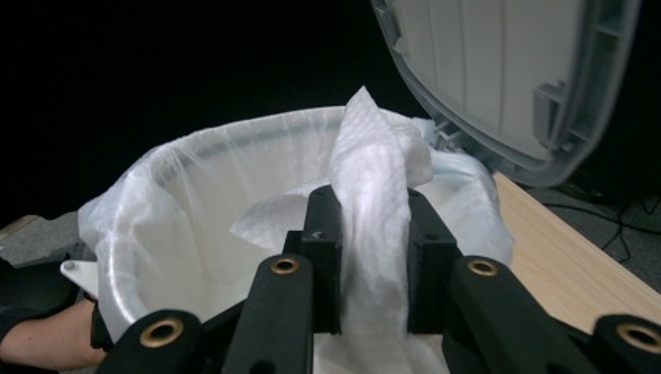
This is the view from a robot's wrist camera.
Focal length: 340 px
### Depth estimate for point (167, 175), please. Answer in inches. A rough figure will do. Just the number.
9

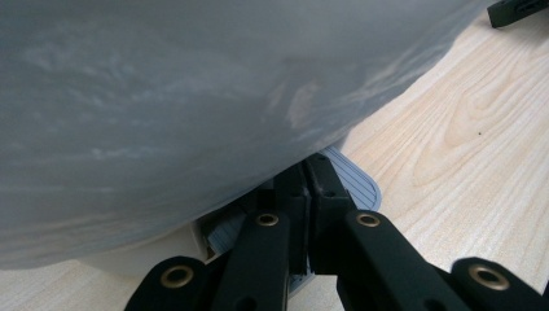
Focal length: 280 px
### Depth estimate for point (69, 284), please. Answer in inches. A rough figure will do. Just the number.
5

